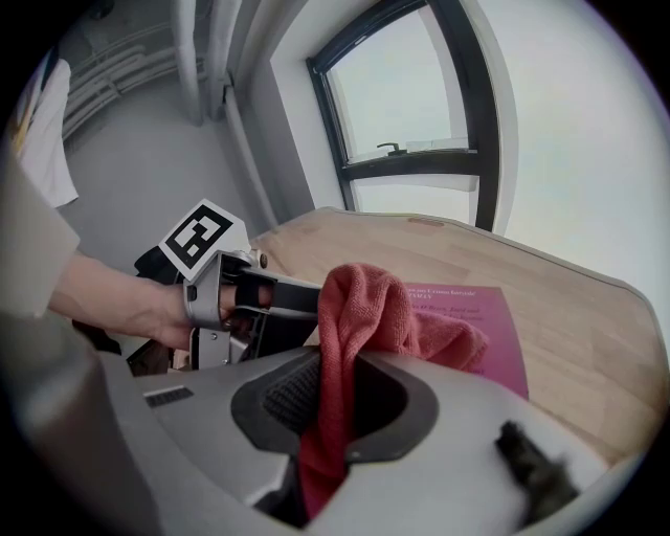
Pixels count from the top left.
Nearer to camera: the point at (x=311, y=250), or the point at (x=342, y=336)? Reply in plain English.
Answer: Going with the point at (x=342, y=336).
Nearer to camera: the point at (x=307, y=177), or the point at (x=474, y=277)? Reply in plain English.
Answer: Going with the point at (x=474, y=277).
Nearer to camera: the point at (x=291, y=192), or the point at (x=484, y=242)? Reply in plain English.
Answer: Going with the point at (x=484, y=242).
